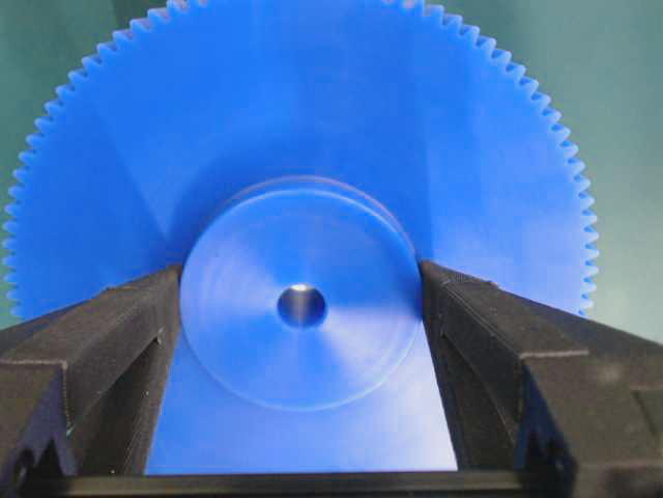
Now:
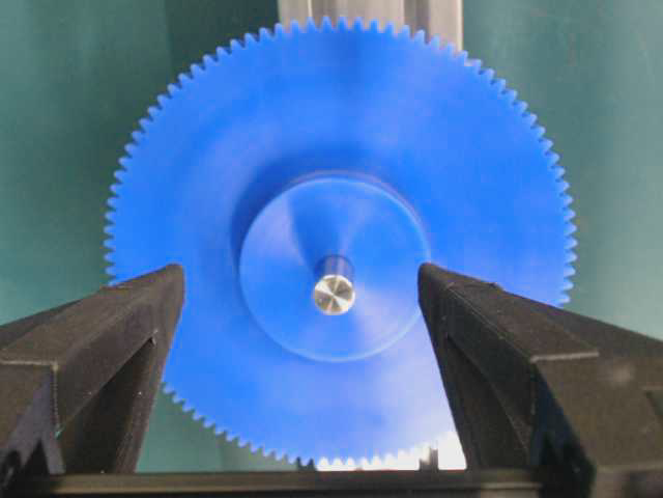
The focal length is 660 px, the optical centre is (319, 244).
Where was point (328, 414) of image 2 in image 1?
hidden
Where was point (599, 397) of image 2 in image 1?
on the gripper
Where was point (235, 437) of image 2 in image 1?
hidden
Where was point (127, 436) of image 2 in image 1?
on the gripper
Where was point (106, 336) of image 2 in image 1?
on the gripper
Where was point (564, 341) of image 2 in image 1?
on the gripper
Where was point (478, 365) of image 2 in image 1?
on the gripper
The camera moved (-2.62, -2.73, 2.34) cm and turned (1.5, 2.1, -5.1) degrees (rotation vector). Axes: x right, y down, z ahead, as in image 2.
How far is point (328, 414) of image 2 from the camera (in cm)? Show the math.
Same point in image 1: hidden, so can't triangulate
Depth ~ 23.3 cm
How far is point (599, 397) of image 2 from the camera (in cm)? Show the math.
Same point in image 1: it moves with the camera, so can't triangulate
Depth ~ 8.9 cm
